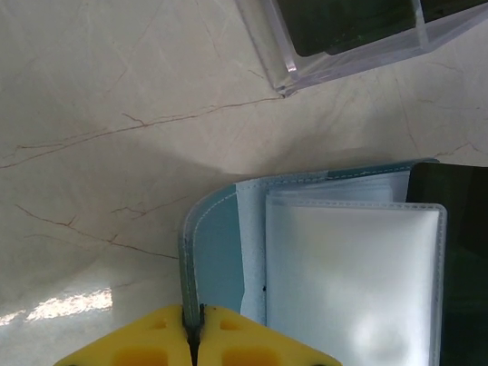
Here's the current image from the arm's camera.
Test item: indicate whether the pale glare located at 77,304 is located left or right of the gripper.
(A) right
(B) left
B
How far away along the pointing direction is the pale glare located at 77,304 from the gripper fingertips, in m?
0.022 metres.
